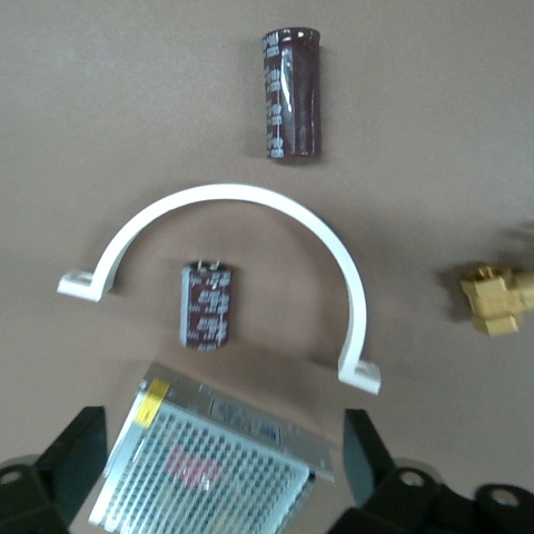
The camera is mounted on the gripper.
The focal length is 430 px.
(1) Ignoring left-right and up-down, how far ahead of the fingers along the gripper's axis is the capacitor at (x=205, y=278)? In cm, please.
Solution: 8.1 centimetres
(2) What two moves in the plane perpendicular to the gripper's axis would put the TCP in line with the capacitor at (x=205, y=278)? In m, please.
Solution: Left: 0.016 metres, up: 0.051 metres
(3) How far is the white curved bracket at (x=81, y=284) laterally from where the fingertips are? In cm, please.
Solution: Left: 8.8 centimetres
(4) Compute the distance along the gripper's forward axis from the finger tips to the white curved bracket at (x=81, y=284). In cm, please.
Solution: 8.7 centimetres
